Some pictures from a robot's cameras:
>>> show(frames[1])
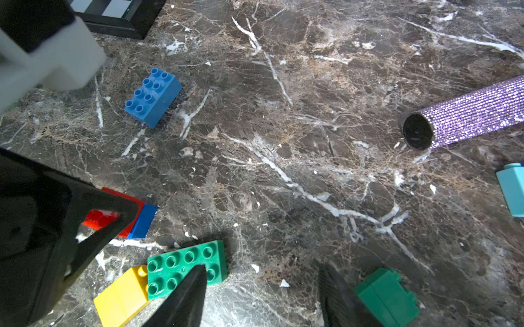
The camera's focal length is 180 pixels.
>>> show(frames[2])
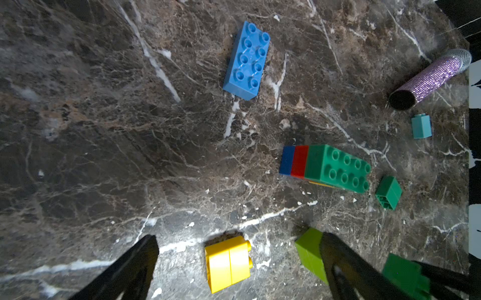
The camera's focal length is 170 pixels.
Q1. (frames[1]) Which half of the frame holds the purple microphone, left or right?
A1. Right.

